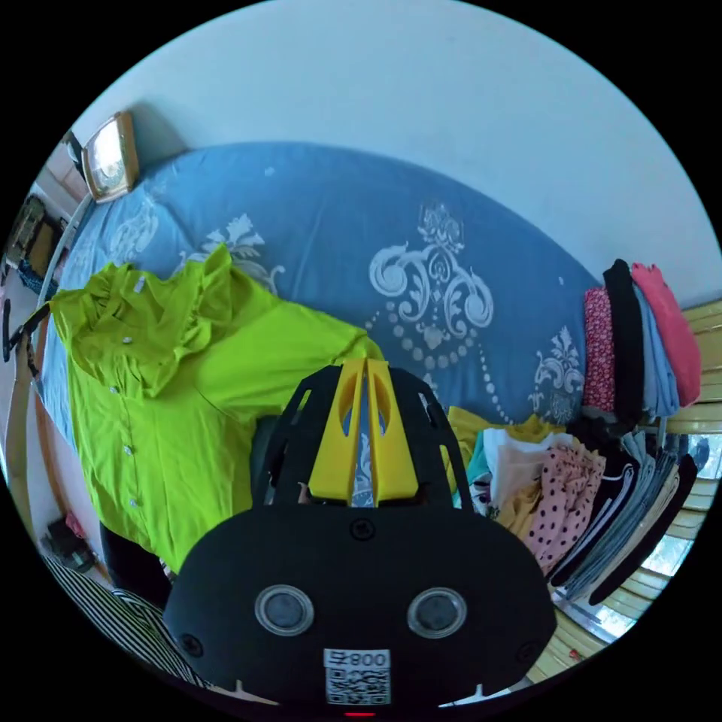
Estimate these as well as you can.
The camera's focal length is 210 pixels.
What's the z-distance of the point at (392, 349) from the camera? About 11.4 in
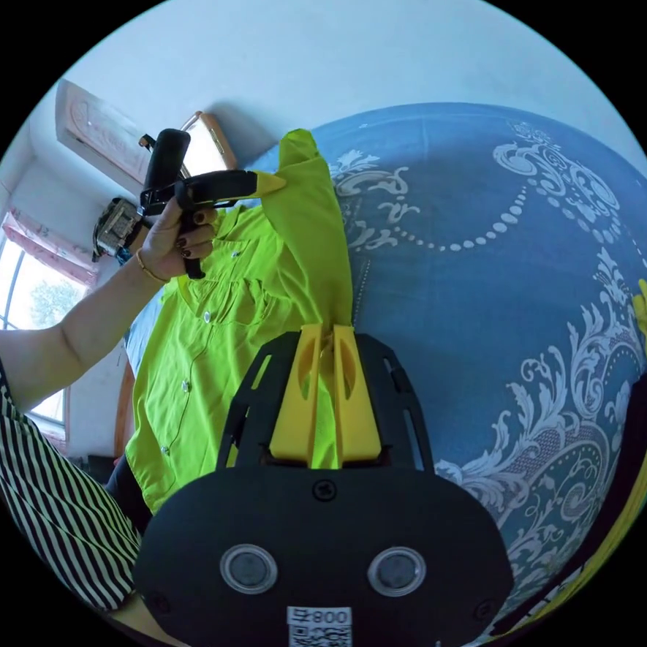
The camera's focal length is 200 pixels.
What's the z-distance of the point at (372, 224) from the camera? About 8.4 in
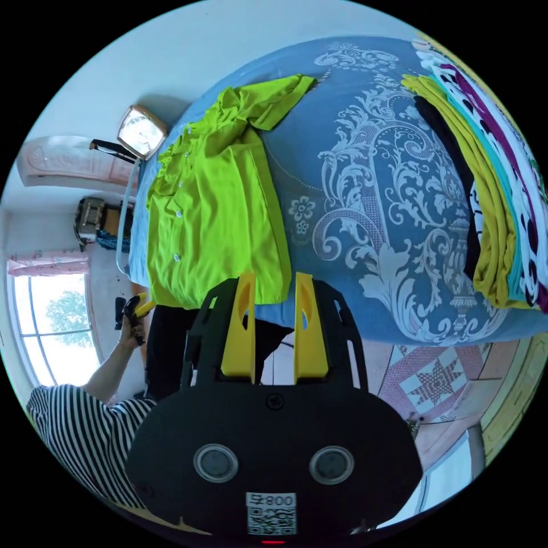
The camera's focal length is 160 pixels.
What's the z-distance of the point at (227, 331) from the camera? About 2.9 in
